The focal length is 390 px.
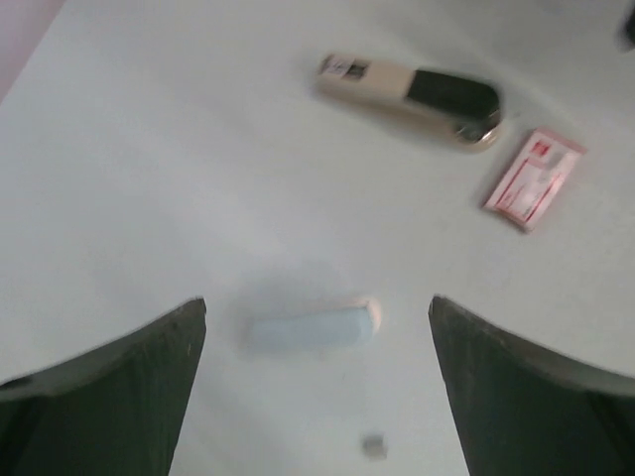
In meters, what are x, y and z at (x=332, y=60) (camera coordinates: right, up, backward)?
(0.010, 0.146, -0.313)

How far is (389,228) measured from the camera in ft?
1.081

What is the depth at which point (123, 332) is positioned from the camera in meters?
0.400

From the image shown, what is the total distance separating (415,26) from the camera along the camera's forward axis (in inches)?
12.61

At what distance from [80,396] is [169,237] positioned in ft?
1.099

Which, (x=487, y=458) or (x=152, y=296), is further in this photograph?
(x=152, y=296)

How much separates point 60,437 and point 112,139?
401 mm

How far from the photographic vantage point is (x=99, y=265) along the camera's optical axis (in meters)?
0.407

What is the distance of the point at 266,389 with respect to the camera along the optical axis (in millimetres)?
361

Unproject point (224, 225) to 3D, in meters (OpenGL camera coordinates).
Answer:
(-0.092, 0.015, -0.370)

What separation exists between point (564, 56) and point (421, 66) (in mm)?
106

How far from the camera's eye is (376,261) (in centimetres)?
33.3

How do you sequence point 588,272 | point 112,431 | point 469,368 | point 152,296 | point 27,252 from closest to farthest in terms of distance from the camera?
point 112,431 → point 469,368 → point 588,272 → point 152,296 → point 27,252

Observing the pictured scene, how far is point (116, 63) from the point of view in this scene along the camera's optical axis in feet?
1.299

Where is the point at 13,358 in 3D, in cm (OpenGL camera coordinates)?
(-34.8, -13.3, -43.5)

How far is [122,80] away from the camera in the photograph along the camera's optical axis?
39.5cm

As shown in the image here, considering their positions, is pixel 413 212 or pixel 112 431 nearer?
pixel 112 431

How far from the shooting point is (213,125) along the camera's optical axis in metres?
0.371

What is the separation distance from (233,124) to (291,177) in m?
0.078

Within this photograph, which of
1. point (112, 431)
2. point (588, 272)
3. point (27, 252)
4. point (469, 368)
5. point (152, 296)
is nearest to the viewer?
point (112, 431)

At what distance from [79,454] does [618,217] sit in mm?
350

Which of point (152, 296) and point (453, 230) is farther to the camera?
point (152, 296)

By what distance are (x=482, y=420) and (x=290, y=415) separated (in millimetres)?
287
